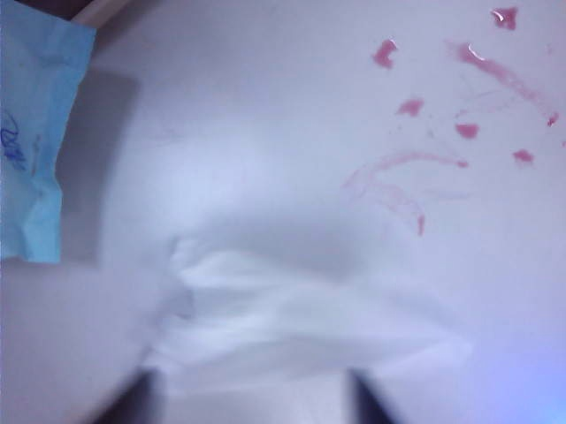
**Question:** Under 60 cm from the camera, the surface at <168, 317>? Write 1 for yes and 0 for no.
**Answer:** 1

